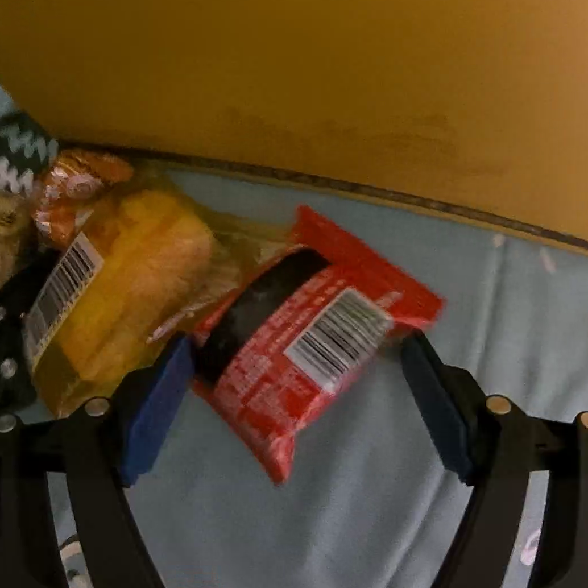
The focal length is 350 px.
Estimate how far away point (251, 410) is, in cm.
9.4
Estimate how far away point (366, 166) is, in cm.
10.6
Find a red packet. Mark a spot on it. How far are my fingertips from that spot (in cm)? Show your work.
Where the fingertips would meet: pixel (301, 342), depth ≈ 12.9 cm
Red packet: pixel (285, 342), depth ≈ 9.8 cm
Ahead = object depth - fingertip depth = 9.8 - 12.9 = -3.1 cm
Right of the fingertips ≈ -0.5 cm
Down from the fingertips ≈ -0.9 cm
Straight-line distance = sqrt(ahead^2 + right^2 + down^2) = sqrt((-3.1)^2 + (-0.5)^2 + (-0.9)^2) = 3.3 cm
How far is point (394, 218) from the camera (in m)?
0.132
